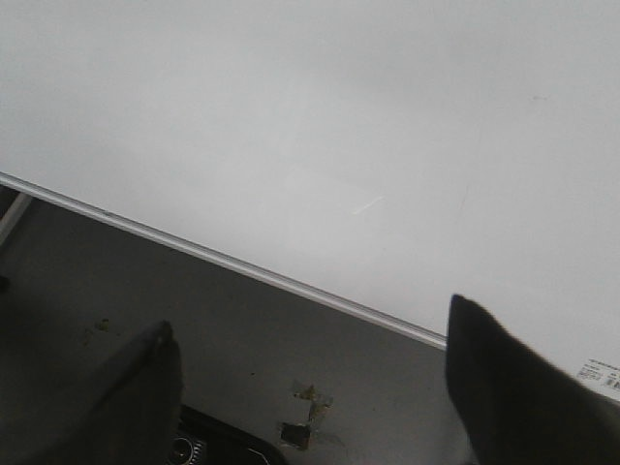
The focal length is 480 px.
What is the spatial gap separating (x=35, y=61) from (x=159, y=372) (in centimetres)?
45.1

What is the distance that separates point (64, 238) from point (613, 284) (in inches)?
49.05

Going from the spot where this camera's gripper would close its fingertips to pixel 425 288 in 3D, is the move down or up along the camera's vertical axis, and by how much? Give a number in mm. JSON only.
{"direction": "down", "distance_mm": 30}

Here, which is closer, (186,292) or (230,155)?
(230,155)

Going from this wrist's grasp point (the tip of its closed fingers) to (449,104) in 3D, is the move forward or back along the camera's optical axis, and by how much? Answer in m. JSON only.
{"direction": "forward", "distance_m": 0.233}

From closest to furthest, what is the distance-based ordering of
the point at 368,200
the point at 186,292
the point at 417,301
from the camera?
the point at 368,200
the point at 417,301
the point at 186,292

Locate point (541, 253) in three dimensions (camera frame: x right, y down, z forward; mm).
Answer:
(189, 26, 387)

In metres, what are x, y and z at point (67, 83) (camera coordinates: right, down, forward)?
(-0.224, -0.129, 0.450)

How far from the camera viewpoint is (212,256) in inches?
19.93

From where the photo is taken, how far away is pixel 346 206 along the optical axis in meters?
0.424

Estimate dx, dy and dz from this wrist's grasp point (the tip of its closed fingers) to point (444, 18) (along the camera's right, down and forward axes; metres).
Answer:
(0.089, -0.168, 0.206)

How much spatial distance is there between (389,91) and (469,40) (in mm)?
63

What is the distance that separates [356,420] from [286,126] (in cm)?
85.8

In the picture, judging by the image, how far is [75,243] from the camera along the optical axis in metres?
1.257

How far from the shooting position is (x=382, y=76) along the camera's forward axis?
1.163ft

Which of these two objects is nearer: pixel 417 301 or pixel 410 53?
pixel 410 53

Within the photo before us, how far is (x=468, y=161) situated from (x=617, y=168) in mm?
99

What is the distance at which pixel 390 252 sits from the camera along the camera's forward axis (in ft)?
1.425

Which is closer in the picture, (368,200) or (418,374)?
(368,200)

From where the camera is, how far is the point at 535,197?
36.5cm

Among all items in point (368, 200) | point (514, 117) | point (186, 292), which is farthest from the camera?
point (186, 292)

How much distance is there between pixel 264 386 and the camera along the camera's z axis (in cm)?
110.4

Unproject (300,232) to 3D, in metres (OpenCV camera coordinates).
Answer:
(-0.006, 0.011, 0.457)

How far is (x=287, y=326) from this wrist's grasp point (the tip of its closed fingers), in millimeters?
1063

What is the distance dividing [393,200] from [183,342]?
887 millimetres

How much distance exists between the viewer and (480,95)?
1.115ft

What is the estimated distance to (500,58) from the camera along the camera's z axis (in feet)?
1.063
